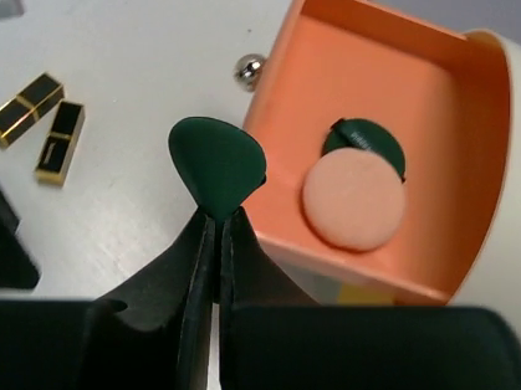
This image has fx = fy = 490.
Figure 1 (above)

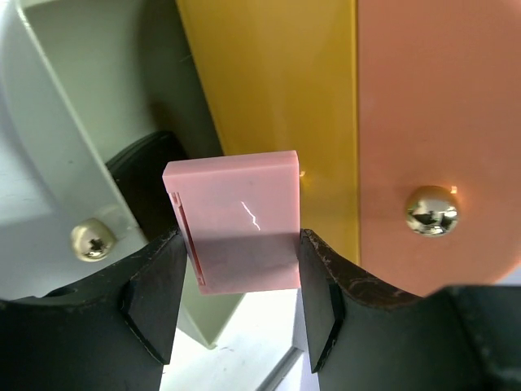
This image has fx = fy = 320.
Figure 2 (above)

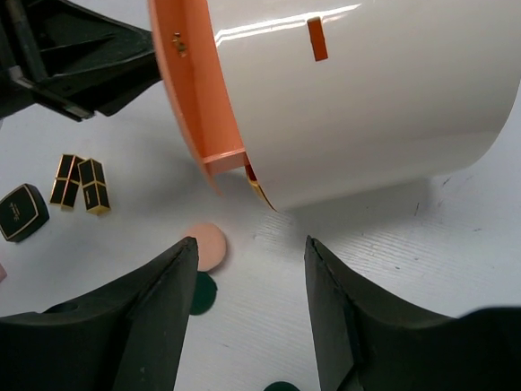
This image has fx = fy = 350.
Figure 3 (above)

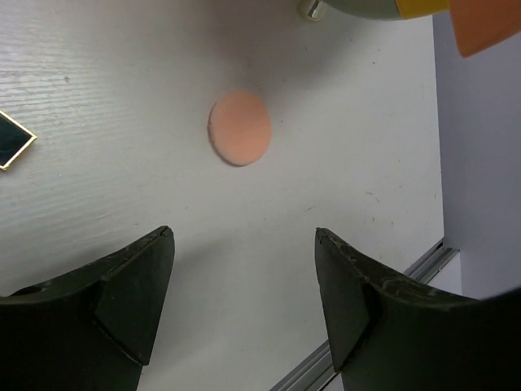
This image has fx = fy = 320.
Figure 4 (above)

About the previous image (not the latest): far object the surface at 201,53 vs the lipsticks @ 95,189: lipsticks @ 95,189
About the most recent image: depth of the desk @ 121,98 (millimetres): 204
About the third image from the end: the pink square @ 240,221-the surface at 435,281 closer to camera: pink square @ 240,221
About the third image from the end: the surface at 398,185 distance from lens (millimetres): 151
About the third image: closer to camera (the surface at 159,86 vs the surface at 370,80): surface at 370,80
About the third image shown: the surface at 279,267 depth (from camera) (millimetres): 404
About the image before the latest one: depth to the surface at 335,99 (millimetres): 204
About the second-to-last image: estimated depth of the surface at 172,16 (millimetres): 262
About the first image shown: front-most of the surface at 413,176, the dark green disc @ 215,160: dark green disc @ 215,160
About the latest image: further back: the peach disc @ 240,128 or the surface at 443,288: surface at 443,288
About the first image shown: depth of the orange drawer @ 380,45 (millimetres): 345
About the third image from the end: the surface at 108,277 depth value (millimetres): 87
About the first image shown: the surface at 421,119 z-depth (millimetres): 326
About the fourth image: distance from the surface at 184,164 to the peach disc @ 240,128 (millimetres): 57
